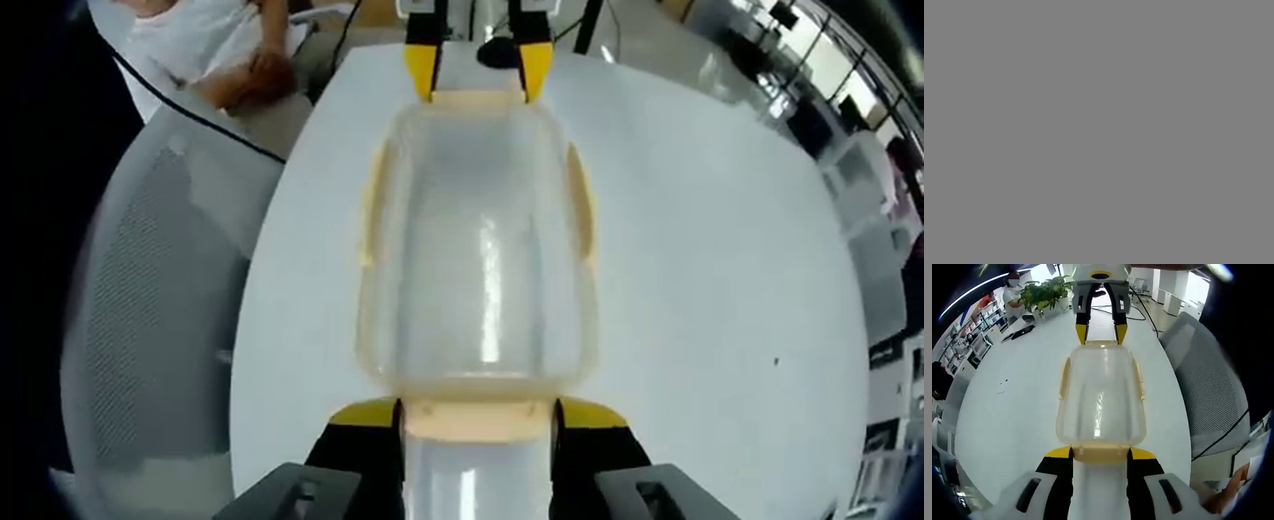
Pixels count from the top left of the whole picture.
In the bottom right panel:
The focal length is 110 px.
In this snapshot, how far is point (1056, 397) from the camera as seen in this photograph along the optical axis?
0.271m

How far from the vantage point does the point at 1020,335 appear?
487 mm

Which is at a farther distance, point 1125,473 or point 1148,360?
point 1148,360

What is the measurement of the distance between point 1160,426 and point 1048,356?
0.399 m

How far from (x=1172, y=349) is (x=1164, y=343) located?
0.157 feet

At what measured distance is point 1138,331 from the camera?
1.319 feet

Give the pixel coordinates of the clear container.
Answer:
(1100, 397)

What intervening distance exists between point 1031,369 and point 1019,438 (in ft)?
0.744

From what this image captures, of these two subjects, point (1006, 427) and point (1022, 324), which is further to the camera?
point (1022, 324)

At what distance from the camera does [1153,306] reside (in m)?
2.640

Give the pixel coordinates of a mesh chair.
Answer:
(1209,386)

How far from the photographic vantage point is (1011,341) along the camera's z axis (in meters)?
0.489

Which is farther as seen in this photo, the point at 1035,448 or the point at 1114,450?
the point at 1035,448

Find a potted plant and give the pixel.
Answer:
(1047, 288)

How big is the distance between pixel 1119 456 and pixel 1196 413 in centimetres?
26.4

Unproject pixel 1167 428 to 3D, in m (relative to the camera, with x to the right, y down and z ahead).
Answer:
(0.153, 0.074, 0.220)

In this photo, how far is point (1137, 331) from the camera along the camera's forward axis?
15.72 inches

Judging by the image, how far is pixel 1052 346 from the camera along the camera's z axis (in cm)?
37.8

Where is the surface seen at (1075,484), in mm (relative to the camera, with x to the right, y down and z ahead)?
(-54, 182, 175)

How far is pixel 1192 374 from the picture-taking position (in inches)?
10.24
